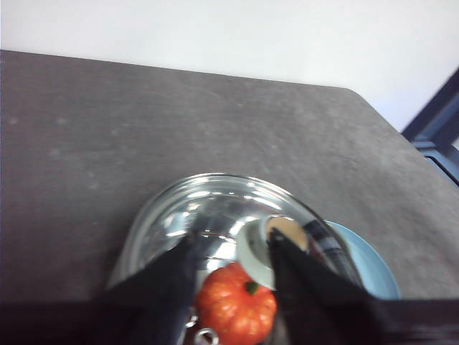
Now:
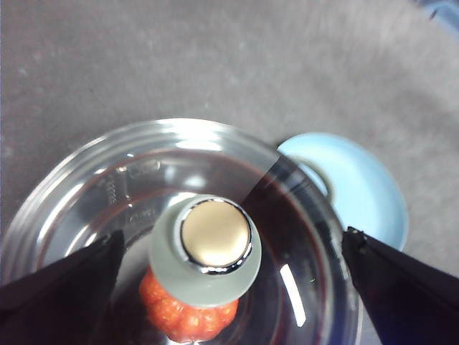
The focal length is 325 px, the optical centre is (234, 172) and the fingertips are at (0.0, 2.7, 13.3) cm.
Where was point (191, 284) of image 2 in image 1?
[263, 265]
